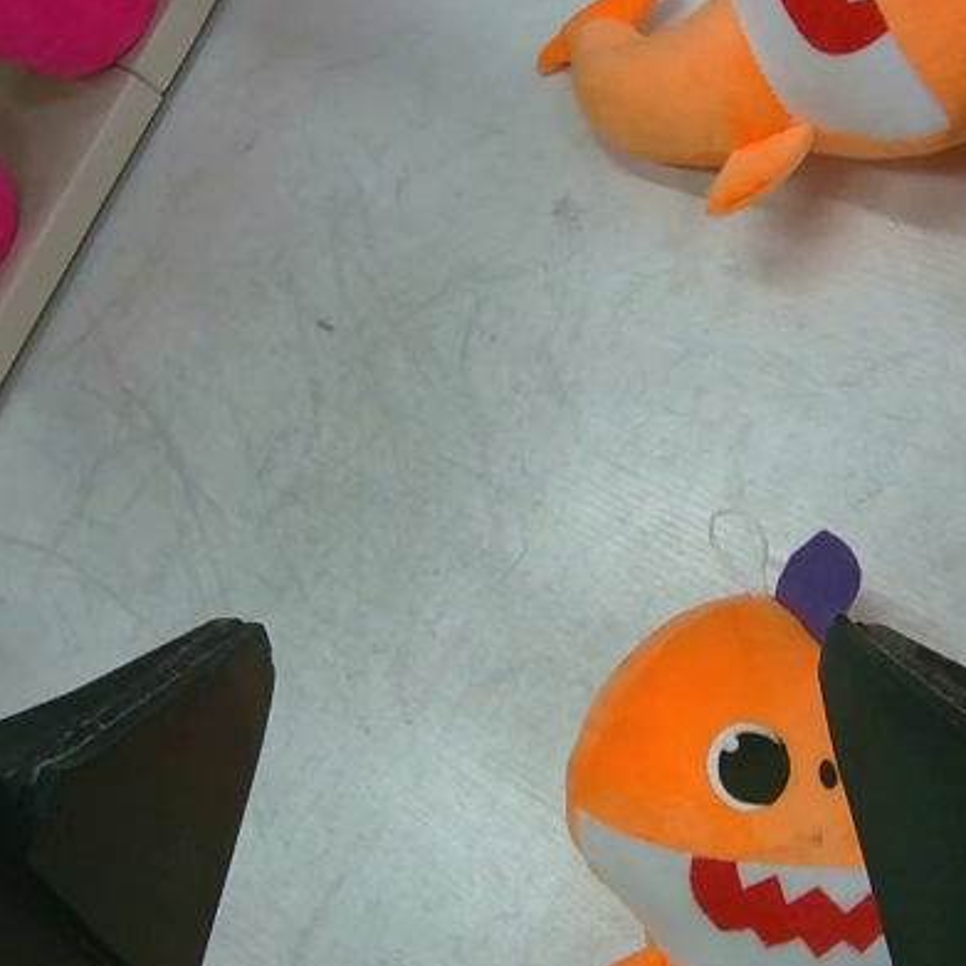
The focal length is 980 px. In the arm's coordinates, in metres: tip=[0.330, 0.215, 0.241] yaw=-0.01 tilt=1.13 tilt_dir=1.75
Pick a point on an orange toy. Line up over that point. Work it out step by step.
Orange toy: at (878, 38)
Spot straight below the gripper: (720, 676)
Error right in the picture: about 0.059 m
Error up in the picture: about 0.205 m
Picture right, in the arm's axes = (cos(yaw), sin(yaw)) = (cos(-0.01), sin(-0.01)) = (1.000, -0.010)
Picture up, in the arm's axes = (-sin(yaw), cos(yaw)) = (0.010, 1.000)
Move = error right * picture right + error up * picture up = 0.059 * (1.000, -0.010) + 0.205 * (0.010, 1.000) = (0.061, 0.204) m
Target = tip + move = (0.330, 0.215) + (0.061, 0.204) = (0.391, 0.419) m
Length of the move = sqrt(0.061^2 + 0.204^2) = 0.213 m
Lined up before moving (within 0.02 m)? 0.213 >= 0.02, so no
